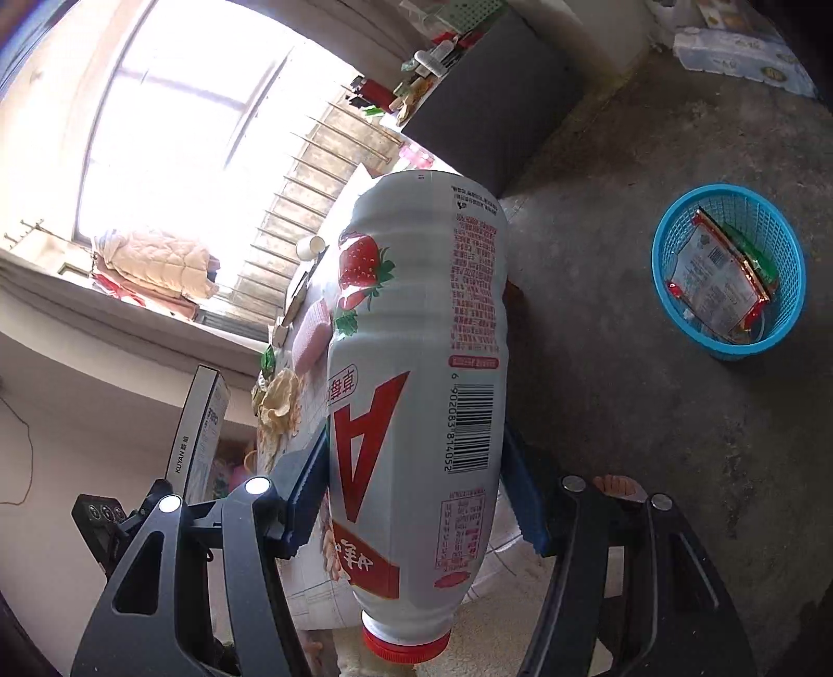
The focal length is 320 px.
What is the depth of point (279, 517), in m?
0.070
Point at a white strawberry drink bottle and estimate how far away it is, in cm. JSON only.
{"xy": [417, 349], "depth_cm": 8.9}
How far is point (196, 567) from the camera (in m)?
0.052
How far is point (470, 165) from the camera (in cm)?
87.9
